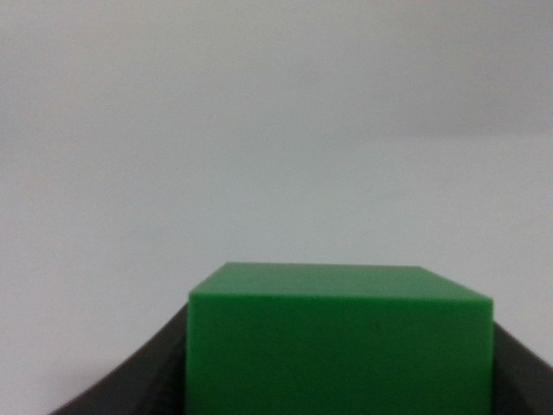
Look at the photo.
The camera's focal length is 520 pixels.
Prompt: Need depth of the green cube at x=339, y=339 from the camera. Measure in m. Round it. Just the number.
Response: 0.09

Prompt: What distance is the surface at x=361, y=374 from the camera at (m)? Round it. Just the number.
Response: 0.09

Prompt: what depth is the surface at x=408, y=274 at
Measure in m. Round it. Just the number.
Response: 0.19

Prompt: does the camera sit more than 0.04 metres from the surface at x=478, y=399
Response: Yes.

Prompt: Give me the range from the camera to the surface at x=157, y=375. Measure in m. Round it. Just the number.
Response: 0.08

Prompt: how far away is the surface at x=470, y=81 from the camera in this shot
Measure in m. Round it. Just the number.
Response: 0.24

